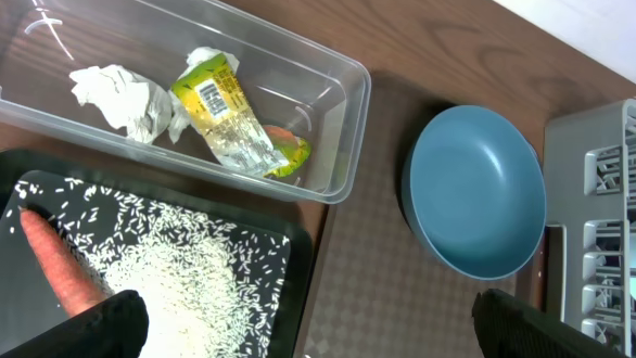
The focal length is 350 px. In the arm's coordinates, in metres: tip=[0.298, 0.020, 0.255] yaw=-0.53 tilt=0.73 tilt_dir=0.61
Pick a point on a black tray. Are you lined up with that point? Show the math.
Black tray: at (8, 165)
Going straight down, the gripper lands at: (209, 267)
Offset right in the image ≈ -0.170 m
Offset up in the image ≈ 0.083 m
Image right, in the arm's axes = (cos(yaw), sin(yaw)) = (cos(-0.53), sin(-0.53)) = (0.863, -0.506)
Image up, in the arm's axes = (-sin(yaw), cos(yaw)) = (0.506, 0.863)
Move = offset right * image right + offset up * image up = -0.170 * (0.863, -0.506) + 0.083 * (0.506, 0.863) = (-0.105, 0.158) m
New position = tip + move = (0.298, 0.020) + (-0.105, 0.158) = (0.193, 0.178) m
Distance to move = sqrt((-0.105)^2 + 0.158^2) = 0.190 m
Lined up (within 0.02 m)? 0.190 >= 0.02, so no
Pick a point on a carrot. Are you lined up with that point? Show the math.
Carrot: at (78, 293)
Going straight down, the gripper lands at: (209, 267)
Offset right in the image ≈ -0.104 m
Offset up in the image ≈ -0.020 m
Image right, in the arm's axes = (cos(yaw), sin(yaw)) = (cos(-0.53), sin(-0.53)) = (0.863, -0.506)
Image up, in the arm's axes = (-sin(yaw), cos(yaw)) = (0.506, 0.863)
Move = offset right * image right + offset up * image up = -0.104 * (0.863, -0.506) + (-0.020) * (0.506, 0.863) = (-0.100, 0.035) m
New position = tip + move = (0.298, 0.020) + (-0.100, 0.035) = (0.198, 0.055) m
Distance to move = sqrt((-0.100)^2 + 0.035^2) = 0.106 m
Lined up (within 0.02 m)? 0.106 >= 0.02, so no
